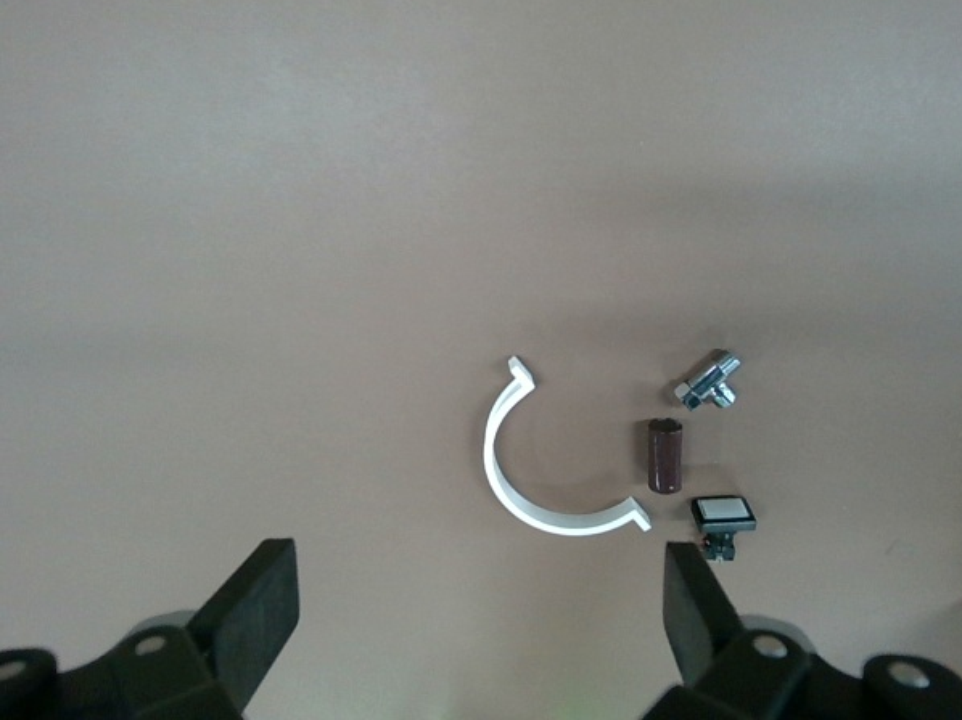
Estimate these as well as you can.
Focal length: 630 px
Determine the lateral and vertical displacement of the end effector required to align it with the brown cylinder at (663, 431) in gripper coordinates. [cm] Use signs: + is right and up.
[13.2, -4.7]
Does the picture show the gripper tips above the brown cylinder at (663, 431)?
no
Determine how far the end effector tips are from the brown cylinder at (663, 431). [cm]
39.2
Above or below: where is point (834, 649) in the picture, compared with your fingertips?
below
